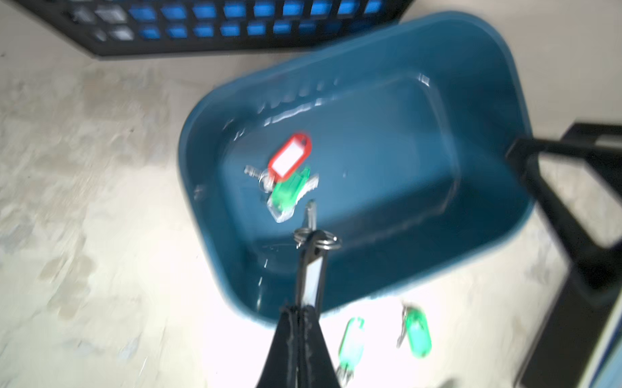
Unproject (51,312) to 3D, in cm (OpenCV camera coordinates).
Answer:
(-23.0, 9.8, 19.1)

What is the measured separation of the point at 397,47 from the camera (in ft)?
0.56

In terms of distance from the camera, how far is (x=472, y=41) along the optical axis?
0.550ft

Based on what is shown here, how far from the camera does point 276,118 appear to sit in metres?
0.20

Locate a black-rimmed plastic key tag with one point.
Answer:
[311, 272]

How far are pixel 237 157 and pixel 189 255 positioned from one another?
0.314 feet

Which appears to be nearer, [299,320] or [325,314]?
[299,320]

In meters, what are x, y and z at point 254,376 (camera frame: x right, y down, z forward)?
(-0.056, 0.166, 0.222)

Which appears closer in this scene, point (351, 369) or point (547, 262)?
point (351, 369)

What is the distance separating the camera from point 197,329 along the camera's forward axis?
0.691 ft

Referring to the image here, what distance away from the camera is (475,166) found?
215 millimetres

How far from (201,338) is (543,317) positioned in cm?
36.2

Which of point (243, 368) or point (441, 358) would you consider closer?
point (243, 368)

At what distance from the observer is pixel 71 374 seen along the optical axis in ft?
0.65

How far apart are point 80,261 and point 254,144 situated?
182mm

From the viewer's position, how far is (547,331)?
25.9 cm

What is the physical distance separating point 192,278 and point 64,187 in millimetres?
131

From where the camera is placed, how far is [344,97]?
0.21m
